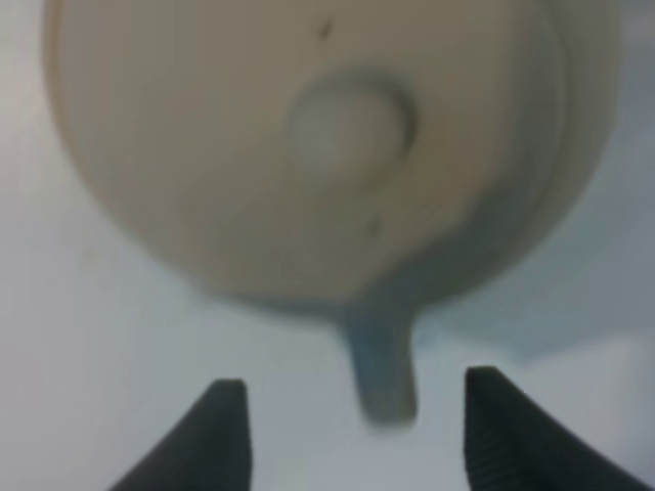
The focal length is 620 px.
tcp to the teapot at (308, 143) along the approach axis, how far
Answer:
4.8 centimeters
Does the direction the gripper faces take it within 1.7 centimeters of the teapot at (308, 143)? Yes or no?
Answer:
No
